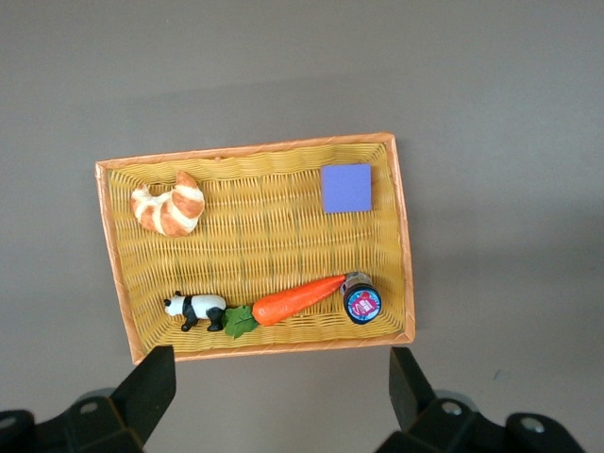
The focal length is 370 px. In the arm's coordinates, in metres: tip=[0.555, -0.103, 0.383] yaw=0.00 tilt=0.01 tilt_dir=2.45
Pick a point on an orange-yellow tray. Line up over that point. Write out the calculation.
Orange-yellow tray: at (256, 150)
Where the gripper would land: (300, 251)
Gap right in the picture ≈ -0.053 m
Gap up in the picture ≈ 0.141 m
Picture right, in the arm's axes = (cos(yaw), sin(yaw)) = (cos(0.00), sin(0.00)) = (1.000, 0.000)
Picture up, in the arm's axes = (-sin(yaw), cos(yaw)) = (0.000, 1.000)
Move = gap right · picture right + gap up · picture up = -0.053 · (1.000, 0.000) + 0.141 · (0.000, 1.000) = (-0.053, 0.141) m
New position = tip + move = (0.555, -0.103) + (-0.053, 0.141) = (0.502, 0.038) m
Distance to move = √((-0.053)² + 0.141²) = 0.151 m
Lined up before moving (within 0.02 m)? 0.151 ≥ 0.02, so no
